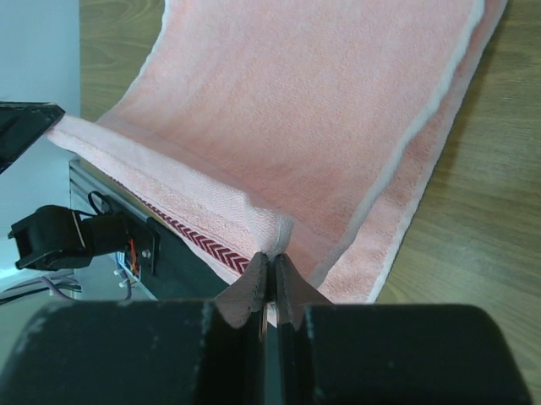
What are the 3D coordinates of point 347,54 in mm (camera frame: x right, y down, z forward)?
(55, -113, 247)

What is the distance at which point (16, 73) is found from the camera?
60.8 centimetres

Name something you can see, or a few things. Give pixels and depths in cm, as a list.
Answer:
- towel (303, 109): 27.7 cm

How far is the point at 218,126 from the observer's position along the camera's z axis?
1.106 feet

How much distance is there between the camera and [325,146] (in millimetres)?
263

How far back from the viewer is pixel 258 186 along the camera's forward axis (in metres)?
0.296

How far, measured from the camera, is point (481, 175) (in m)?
0.203

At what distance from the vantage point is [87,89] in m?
0.656

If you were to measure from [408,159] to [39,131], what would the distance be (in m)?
0.328

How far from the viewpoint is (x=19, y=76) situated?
61.2 cm

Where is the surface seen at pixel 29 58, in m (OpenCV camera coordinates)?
(-0.460, -0.274, 0.613)

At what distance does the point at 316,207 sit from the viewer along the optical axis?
0.258 m

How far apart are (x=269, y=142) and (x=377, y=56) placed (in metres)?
0.111

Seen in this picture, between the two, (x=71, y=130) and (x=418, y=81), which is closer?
(x=418, y=81)

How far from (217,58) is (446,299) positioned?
0.308m

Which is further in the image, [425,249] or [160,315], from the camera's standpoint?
[425,249]

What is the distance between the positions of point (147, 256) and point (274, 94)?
0.329 m

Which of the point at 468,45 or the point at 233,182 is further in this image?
the point at 233,182
